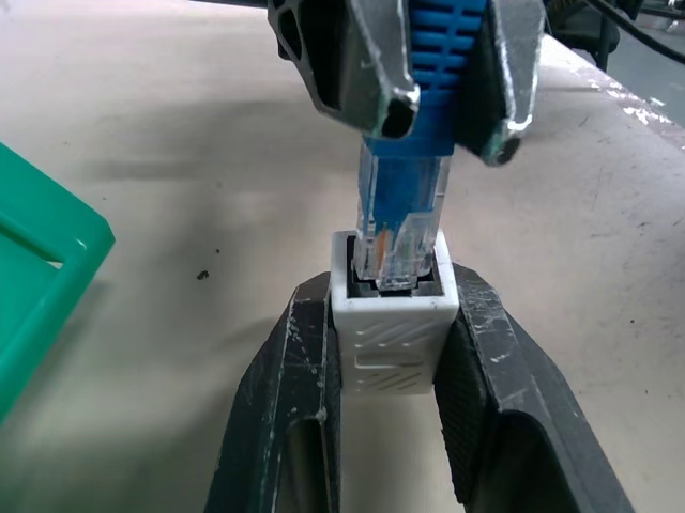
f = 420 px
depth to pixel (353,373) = 85 mm
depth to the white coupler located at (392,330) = 75 mm
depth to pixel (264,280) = 121 mm
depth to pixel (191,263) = 124 mm
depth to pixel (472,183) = 164 mm
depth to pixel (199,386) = 98 mm
